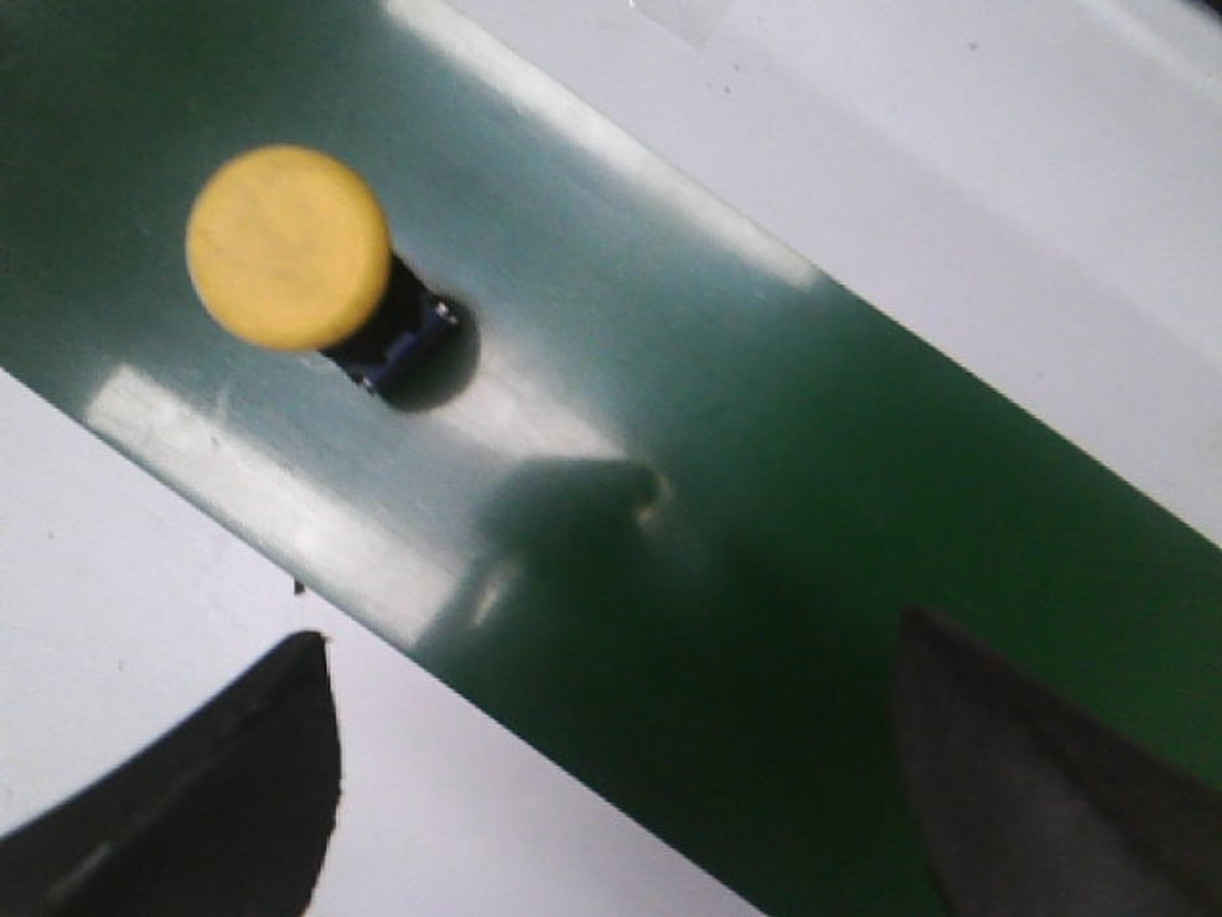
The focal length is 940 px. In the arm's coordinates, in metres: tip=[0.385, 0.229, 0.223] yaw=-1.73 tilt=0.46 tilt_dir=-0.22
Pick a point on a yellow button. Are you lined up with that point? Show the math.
Yellow button: pixel (287, 228)
Where the gripper would land: (611, 608)
Error right in the image ~ -0.060 m
Error up in the image ~ 0.078 m
Image right, in the arm's axes = (cos(yaw), sin(yaw)) = (cos(-1.73), sin(-1.73)) = (-0.159, -0.987)
Image up, in the arm's axes = (-sin(yaw), cos(yaw)) = (0.987, -0.159)
Move = error right * image right + error up * image up = -0.060 * (-0.159, -0.987) + 0.078 * (0.987, -0.159) = (0.087, 0.047) m
Goal = tip + move = (0.385, 0.229) + (0.087, 0.047) = (0.472, 0.276) m
Length of the move = sqrt(0.087**2 + 0.047**2) = 0.099 m
Lined up (within 0.02 m)? 0.099 >= 0.02, so no
